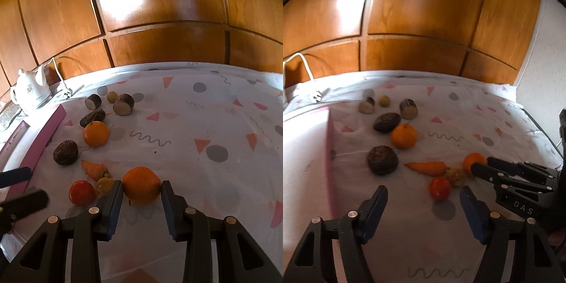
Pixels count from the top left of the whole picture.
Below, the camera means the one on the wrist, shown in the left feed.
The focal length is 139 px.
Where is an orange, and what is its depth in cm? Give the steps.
Pixel: (141, 181)
Endpoints: (128, 198), (154, 173)
Apparent size = √((154 − 128)² + (198 − 173)²) = 36 px
Real size ≈ 3.2 cm
Depth = focal length × real size ÷ apparent size = 139 × 3.2 ÷ 36 = 12.4 cm
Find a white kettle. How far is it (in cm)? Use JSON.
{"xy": [31, 91], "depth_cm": 36.3}
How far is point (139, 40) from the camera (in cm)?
34.2
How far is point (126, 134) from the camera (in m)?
0.22
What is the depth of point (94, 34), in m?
0.34
